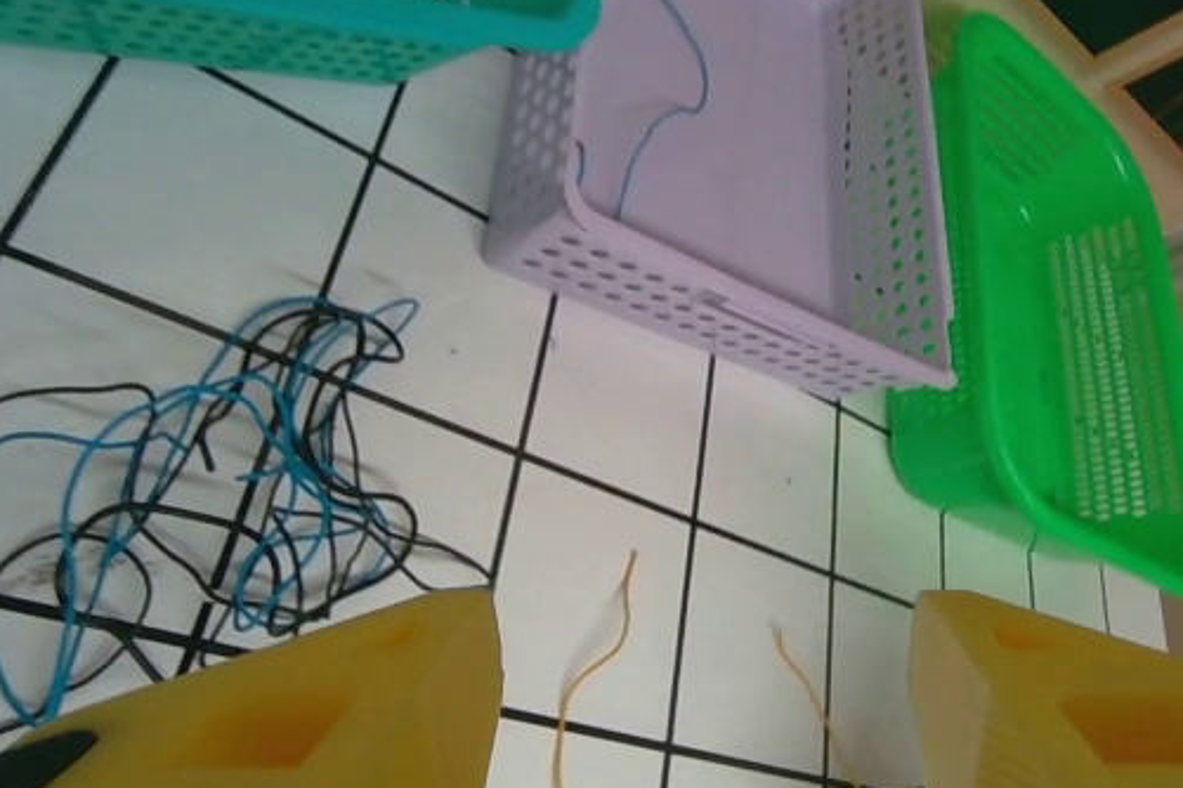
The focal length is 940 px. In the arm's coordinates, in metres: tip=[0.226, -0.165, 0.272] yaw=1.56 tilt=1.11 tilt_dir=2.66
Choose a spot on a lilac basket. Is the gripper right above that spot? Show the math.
Lilac basket: pixel (721, 300)
Spot straight below the gripper: (79, 711)
Offset right in the image: about 0.188 m
Offset up in the image: about 0.169 m
Image right, in the arm's axes = (cos(yaw), sin(yaw)) = (cos(1.56), sin(1.56)) = (0.011, 1.000)
Image up, in the arm's axes = (-sin(yaw), cos(yaw)) = (-1.000, 0.011)
Move = offset right * image right + offset up * image up = 0.188 * (0.011, 1.000) + 0.169 * (-1.000, 0.011) = (-0.167, 0.190) m
Target = tip + move = (0.226, -0.165) + (-0.167, 0.190) = (0.059, 0.025) m
Length of the move = sqrt((-0.167)^2 + 0.190^2) = 0.253 m
Lined up (within 0.02 m)? 0.253 >= 0.02, so no
